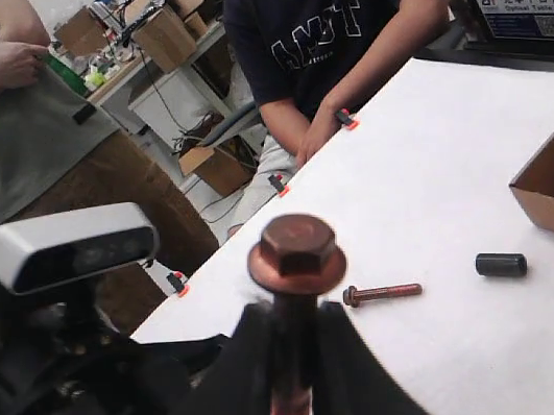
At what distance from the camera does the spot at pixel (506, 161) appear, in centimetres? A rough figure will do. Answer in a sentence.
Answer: The depth of the spot at pixel (506, 161) is 45 centimetres.
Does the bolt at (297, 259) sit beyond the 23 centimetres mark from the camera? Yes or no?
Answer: no
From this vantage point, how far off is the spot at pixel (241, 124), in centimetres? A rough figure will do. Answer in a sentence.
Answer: The spot at pixel (241, 124) is at a depth of 117 centimetres.
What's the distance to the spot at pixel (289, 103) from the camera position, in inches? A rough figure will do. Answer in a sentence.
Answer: The distance between the lens and the spot at pixel (289, 103) is 41 inches.
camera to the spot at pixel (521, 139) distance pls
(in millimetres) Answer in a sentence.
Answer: The estimated depth of the spot at pixel (521, 139) from the camera is 456 millimetres.
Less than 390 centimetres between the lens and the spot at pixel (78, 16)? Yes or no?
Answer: yes
